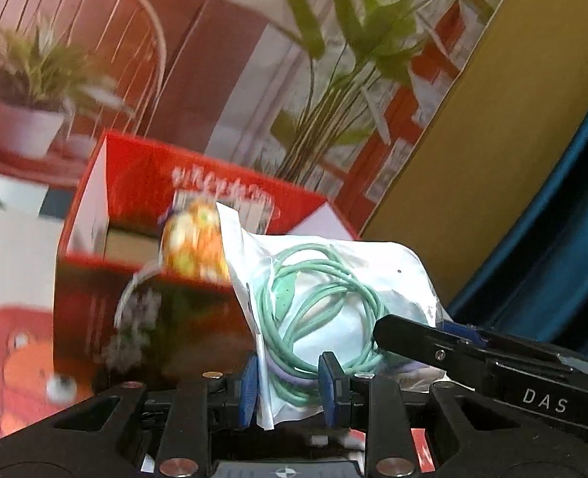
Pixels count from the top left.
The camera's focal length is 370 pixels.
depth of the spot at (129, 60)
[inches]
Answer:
19.2 in
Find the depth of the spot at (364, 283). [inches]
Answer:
7.6 in
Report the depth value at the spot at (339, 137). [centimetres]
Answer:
68.9 cm
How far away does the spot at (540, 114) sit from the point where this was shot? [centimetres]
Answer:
63.7 cm
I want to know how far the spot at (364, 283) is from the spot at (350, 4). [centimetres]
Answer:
55.4 cm
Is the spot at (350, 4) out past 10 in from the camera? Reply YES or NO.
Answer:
YES
